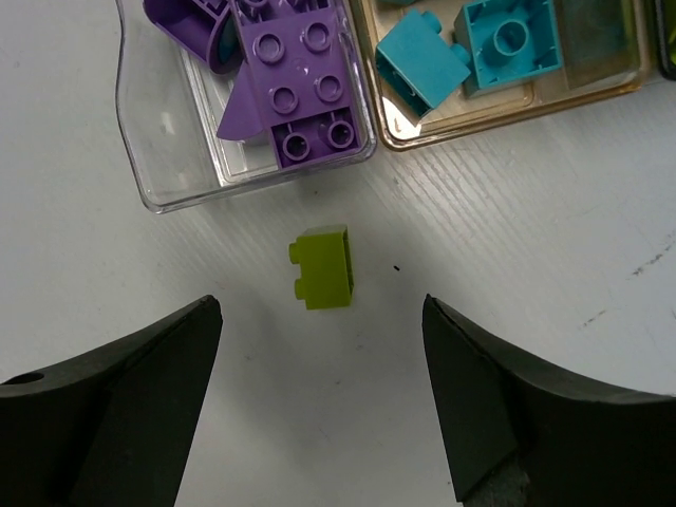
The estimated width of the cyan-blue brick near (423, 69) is 0.031 m.
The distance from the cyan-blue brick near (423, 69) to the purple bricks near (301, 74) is 0.046 m.
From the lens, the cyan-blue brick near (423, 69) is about 0.150 m away.
